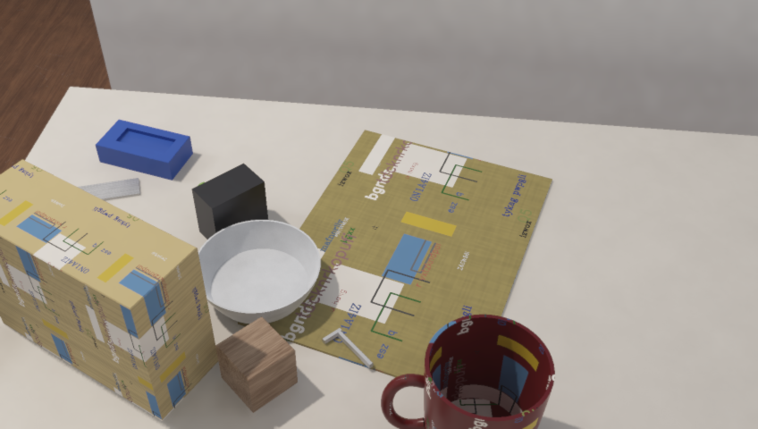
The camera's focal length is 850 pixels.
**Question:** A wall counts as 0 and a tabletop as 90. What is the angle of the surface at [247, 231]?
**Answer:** ~20°

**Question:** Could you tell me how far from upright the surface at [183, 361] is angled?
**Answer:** ~0°

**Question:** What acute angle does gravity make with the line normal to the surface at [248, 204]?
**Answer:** ~90°

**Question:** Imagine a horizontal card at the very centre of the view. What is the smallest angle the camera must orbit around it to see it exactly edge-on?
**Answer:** ~44°

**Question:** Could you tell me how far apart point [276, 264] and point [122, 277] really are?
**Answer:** ~22.5 cm

